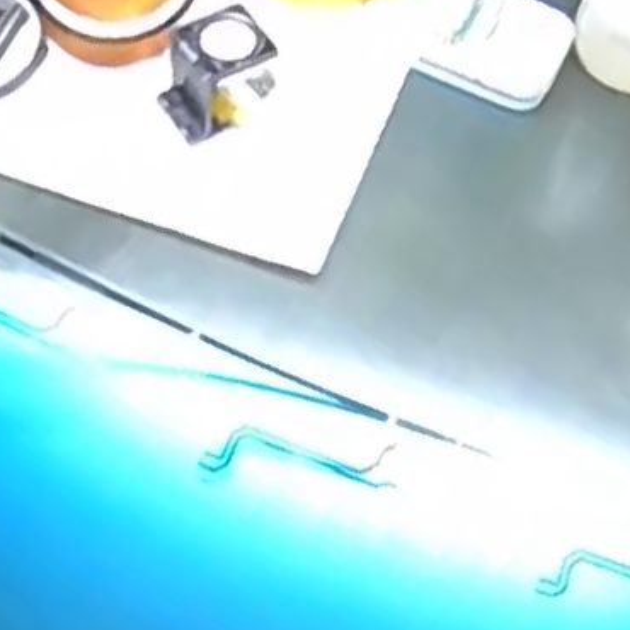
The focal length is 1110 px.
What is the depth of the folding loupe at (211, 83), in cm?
58.6
